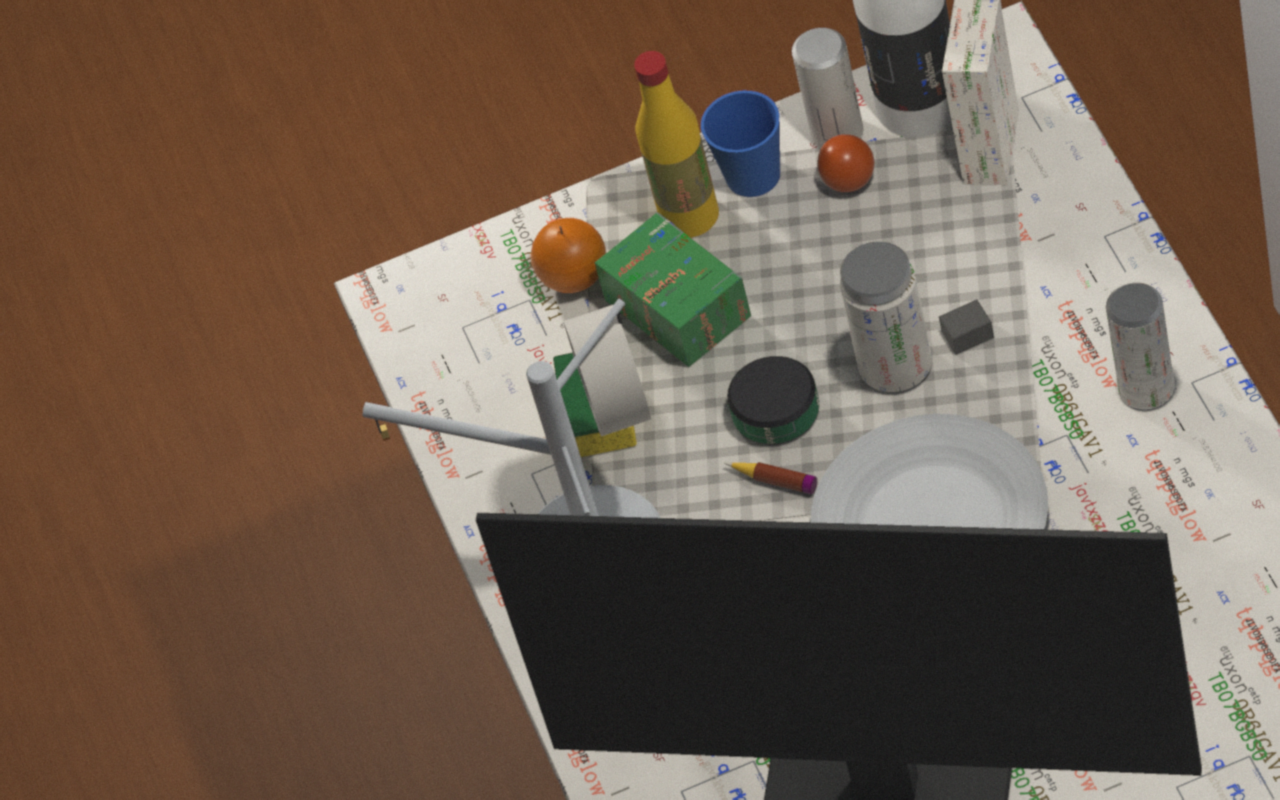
Relative to the camera, the jar located at x=885, y=316 sits at a depth of 4.54 meters.
Straight-line distance, the can located at x=1140, y=345 to the marker located at x=777, y=476: 0.36 meters.
The depth at the can located at x=1140, y=345 is 4.50 meters.
distance from the point at x=1132, y=565 to the jar located at x=885, y=316 is roughly 0.62 meters
